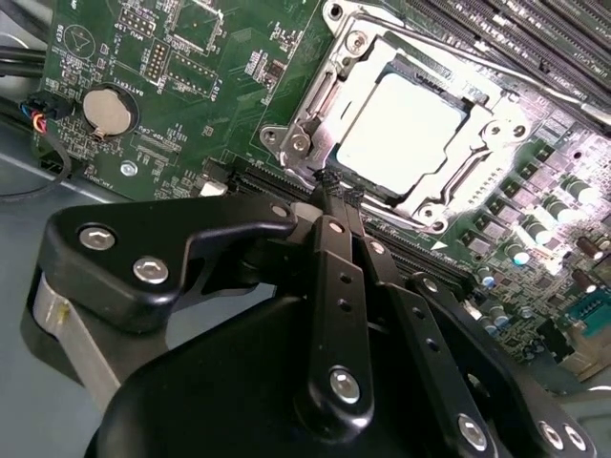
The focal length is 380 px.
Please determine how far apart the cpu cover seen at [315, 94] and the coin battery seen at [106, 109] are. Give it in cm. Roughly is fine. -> 9
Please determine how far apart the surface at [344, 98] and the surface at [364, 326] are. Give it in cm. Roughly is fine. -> 10
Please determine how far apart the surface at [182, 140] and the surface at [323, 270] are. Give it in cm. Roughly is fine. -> 11
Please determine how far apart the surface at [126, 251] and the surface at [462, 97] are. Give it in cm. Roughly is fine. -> 14
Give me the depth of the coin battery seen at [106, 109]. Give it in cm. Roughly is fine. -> 16
